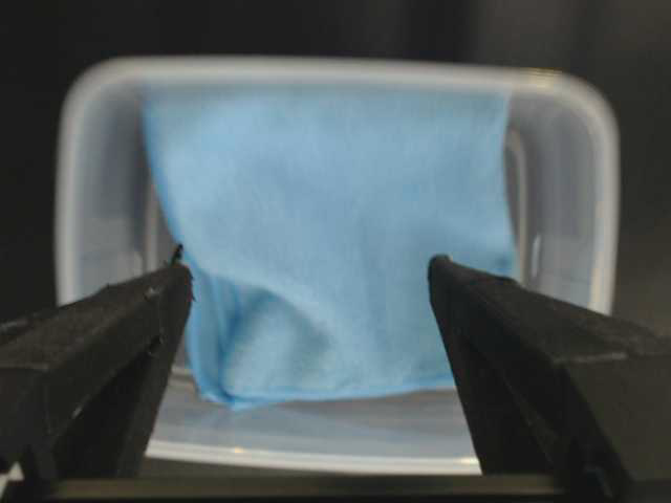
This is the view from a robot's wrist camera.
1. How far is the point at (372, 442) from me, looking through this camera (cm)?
The point at (372, 442) appears at a camera distance of 29.8 centimeters.
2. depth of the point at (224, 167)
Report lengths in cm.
The point at (224, 167) is at a depth of 28.1 centimeters.
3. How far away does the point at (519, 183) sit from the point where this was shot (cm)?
The point at (519, 183) appears at a camera distance of 32.2 centimeters.
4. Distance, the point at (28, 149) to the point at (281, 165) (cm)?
The distance separating the point at (28, 149) and the point at (281, 165) is roughly 12.9 centimeters.
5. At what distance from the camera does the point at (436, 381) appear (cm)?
Relative to the camera, the point at (436, 381) sits at a depth of 30.8 centimeters.
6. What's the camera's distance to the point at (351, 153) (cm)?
The distance from the camera to the point at (351, 153) is 28.3 centimeters.
